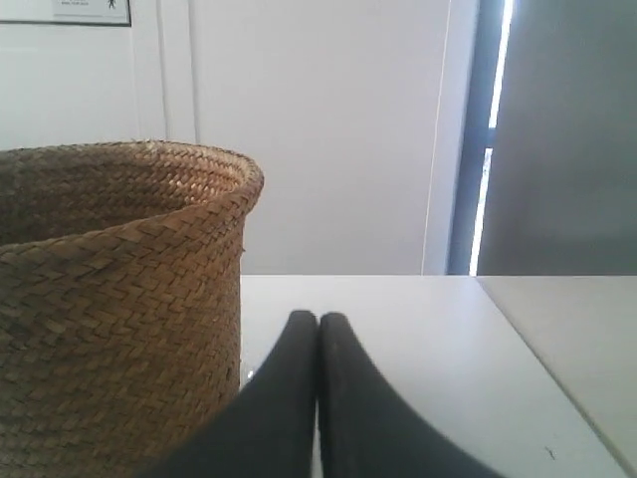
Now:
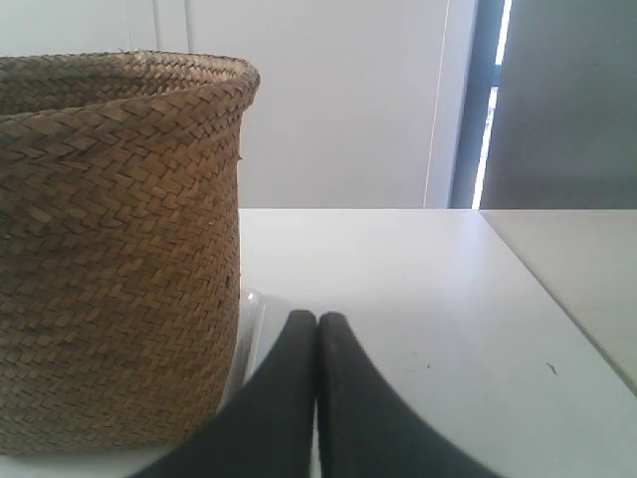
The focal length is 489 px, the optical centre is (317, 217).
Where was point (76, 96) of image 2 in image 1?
[88, 182]
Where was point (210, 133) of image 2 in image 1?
[217, 238]
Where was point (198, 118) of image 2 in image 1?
[207, 228]
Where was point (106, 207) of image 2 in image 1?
[118, 316]
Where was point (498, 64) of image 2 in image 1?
[491, 127]
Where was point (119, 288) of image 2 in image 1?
[125, 390]
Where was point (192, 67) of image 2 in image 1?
[200, 158]
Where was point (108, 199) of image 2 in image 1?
[120, 309]
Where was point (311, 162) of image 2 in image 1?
[310, 222]
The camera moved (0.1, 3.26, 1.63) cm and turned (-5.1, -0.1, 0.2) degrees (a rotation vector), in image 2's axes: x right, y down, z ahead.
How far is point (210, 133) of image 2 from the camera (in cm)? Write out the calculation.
Same point in image 1: (217, 238)
Lens distortion: small
Without the rotation = (217, 238) rotated by (5.1, 0.1, -0.2) degrees = (218, 195)
Shift in y = 195 - 133 = 62 px
Pixels from centre = 195 - 217 = -22 px
Depth = (focal length * move down - pixels from centre * move ahead) / shift = (489 * 3.26 - (-22) * 1.63) / 62 = (1594.14 - (-35.86)) / 62 = 1630 / 62 = 26.3 cm
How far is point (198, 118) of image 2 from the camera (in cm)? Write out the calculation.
Same point in image 1: (207, 228)
Lens distortion: small
Without the rotation = (207, 228) rotated by (5.1, 0.1, -0.2) degrees = (208, 185)
Shift in y = 185 - 118 = 67 px
Pixels from centre = 185 - 217 = -32 px
Depth = (focal length * move down - pixels from centre * move ahead) / shift = (489 * 3.26 - (-32) * 1.63) / 67 = (1594.14 - (-52.16)) / 67 = 1646.3 / 67 = 24.6 cm
